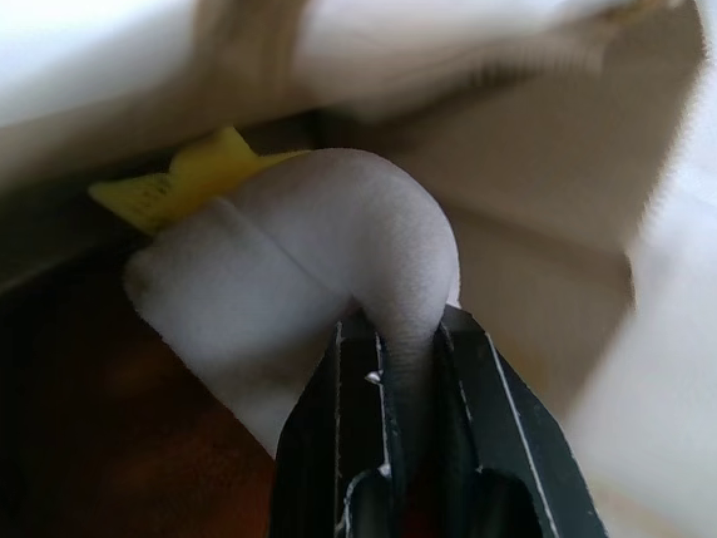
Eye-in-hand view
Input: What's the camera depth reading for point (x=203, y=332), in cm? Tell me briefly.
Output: It's roughly 9.8 cm from the lens.
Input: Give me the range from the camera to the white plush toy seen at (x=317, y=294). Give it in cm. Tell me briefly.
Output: 9.2 cm from the camera.
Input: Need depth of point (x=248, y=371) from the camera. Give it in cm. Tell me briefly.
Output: About 9.8 cm.
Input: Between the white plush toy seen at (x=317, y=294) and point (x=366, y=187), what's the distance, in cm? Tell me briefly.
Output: Straight line: 2.2 cm.
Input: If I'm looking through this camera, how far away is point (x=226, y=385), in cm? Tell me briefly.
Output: It's roughly 10.0 cm from the lens.
